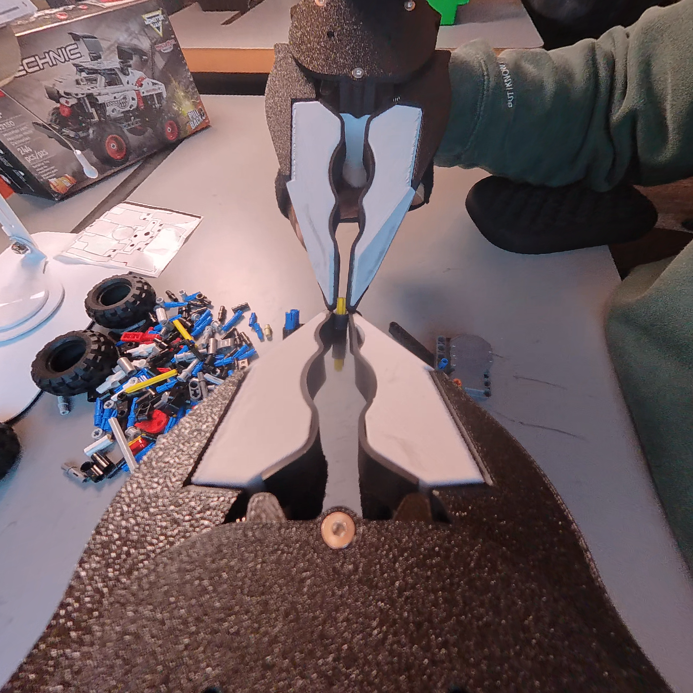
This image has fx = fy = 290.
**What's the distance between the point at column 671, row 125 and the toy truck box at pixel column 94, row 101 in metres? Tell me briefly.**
Straight line: 0.618 m.

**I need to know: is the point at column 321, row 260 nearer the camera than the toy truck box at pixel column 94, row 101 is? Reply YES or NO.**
YES.

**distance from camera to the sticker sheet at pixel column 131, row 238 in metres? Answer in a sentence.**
It's 0.338 m away.

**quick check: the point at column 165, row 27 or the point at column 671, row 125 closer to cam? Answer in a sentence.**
That's the point at column 671, row 125.

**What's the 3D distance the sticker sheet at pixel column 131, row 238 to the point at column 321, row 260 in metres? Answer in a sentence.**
I get 0.320 m.

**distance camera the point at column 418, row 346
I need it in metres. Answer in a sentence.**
It's 0.246 m away.

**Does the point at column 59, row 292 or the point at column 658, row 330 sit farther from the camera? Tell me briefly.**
Farther: the point at column 59, row 292

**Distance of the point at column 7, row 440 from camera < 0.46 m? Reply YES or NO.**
YES.

